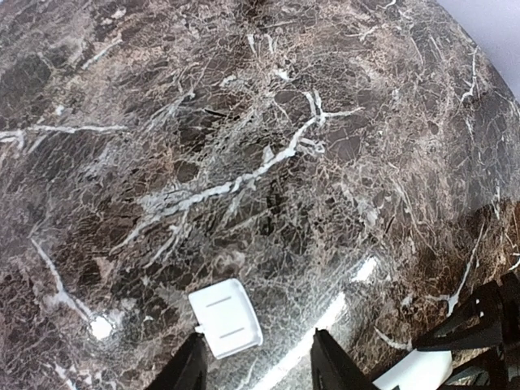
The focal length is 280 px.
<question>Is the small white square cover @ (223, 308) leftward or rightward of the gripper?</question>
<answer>left</answer>
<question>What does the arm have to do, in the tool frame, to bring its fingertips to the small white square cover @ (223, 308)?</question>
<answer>left 0.022 m, down 0.049 m, forward 0.064 m</answer>
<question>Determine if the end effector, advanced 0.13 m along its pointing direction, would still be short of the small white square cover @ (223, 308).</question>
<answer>no</answer>
